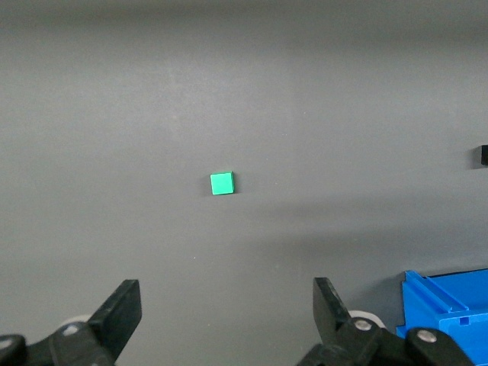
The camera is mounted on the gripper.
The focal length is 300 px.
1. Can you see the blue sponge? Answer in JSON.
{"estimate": false}
2. Where in the image do you see a green cube, and how far from the camera (in millimeters)? Answer in JSON.
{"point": [222, 184], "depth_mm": 531}
